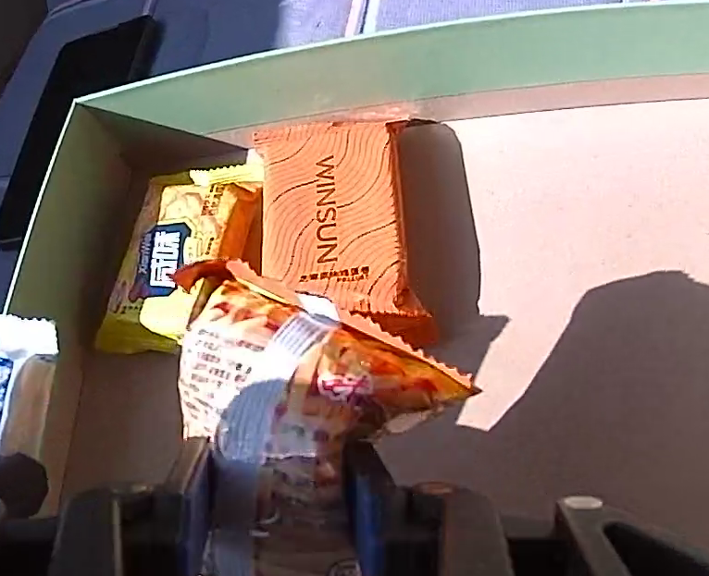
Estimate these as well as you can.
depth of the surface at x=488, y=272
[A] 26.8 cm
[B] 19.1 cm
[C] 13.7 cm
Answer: A
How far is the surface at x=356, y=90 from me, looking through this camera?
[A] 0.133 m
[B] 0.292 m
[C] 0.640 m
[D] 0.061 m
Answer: B
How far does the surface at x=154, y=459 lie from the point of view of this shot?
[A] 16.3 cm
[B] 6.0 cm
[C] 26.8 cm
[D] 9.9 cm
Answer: C
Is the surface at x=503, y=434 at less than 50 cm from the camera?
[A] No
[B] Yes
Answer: B
